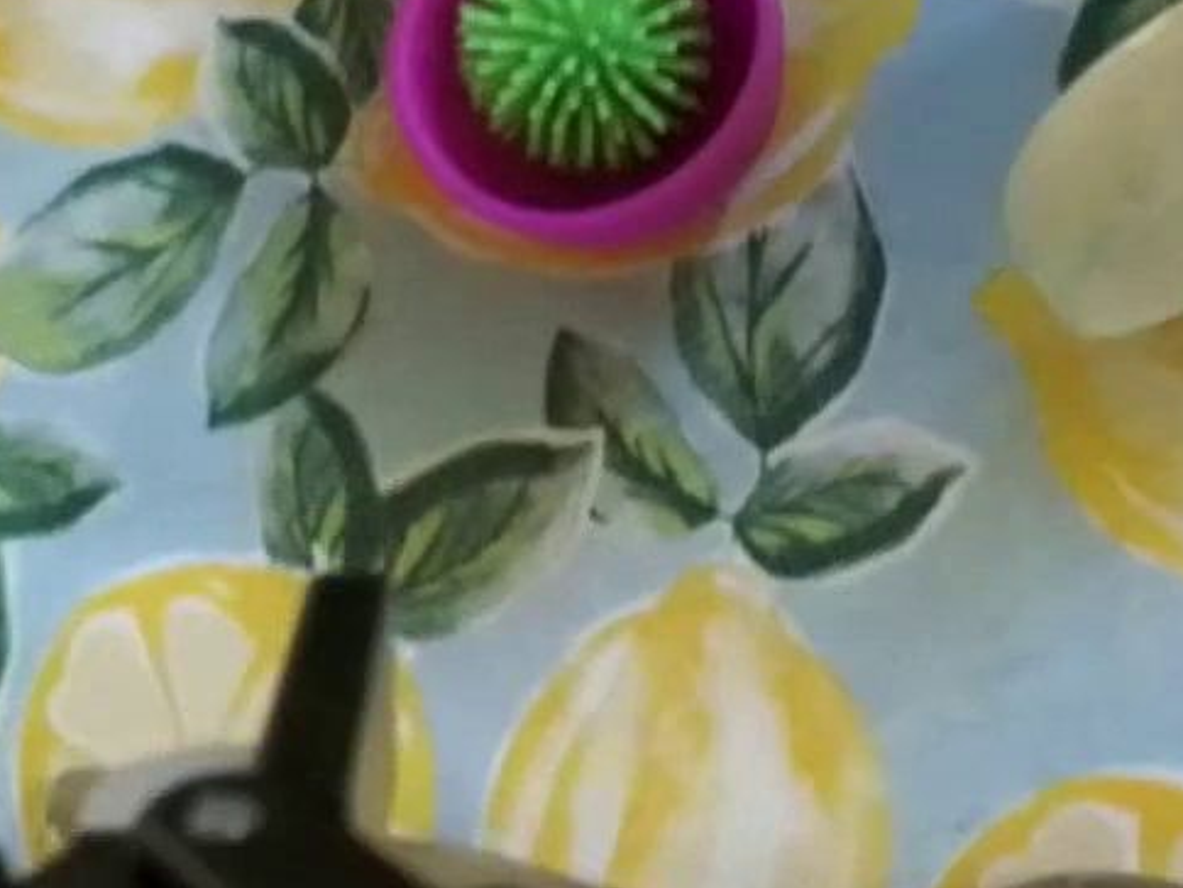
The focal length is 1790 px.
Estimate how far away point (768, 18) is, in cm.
25.6
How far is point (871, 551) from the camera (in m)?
0.269
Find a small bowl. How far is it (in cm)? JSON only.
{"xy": [600, 214], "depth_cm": 25.8}
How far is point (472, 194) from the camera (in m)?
0.266
